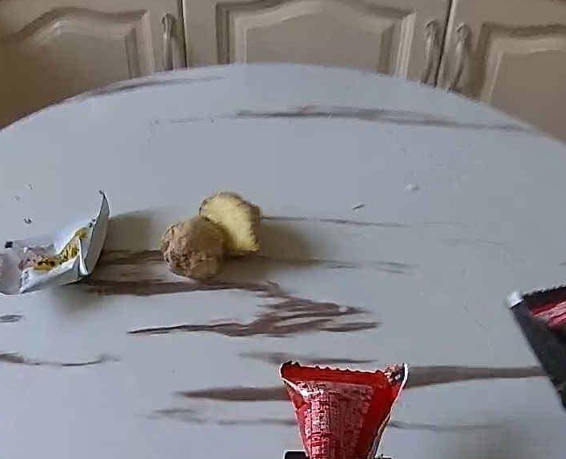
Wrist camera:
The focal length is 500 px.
Q1. Would pixel (236, 343) be more than 34cm from the camera in this shot? Format: JSON
A1. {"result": false}

Q2. how about pixel (454, 246), is it farther than 30cm from the camera
Format: JSON
A2. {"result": false}

Q3. What distance separates pixel (510, 147) from the camera (cm)? Format: JSON
A3. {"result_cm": 30.1}

Q4. Estimate the true distance between pixel (135, 410) and pixel (476, 250). [cm] Format: JSON
A4. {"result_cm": 15.9}

Q5. Pixel (114, 35) to pixel (454, 246), how far (cm)? Format: JSON
A5. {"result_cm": 70.2}

